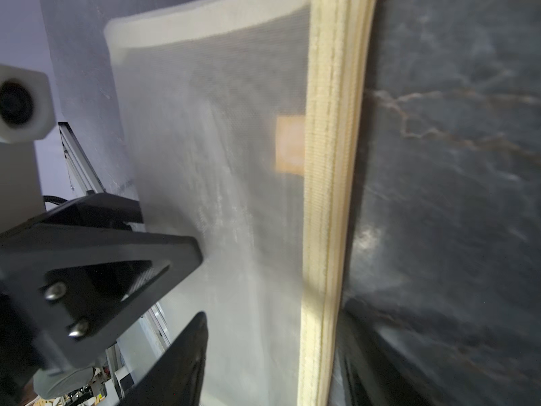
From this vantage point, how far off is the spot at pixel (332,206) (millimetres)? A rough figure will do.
82
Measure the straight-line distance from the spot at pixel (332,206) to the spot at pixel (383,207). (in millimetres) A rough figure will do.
16
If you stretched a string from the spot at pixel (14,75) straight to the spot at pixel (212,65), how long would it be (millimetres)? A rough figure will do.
81
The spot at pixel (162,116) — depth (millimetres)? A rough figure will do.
135
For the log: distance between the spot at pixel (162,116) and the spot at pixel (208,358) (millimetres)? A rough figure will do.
191
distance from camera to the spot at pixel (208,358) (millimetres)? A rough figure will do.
206
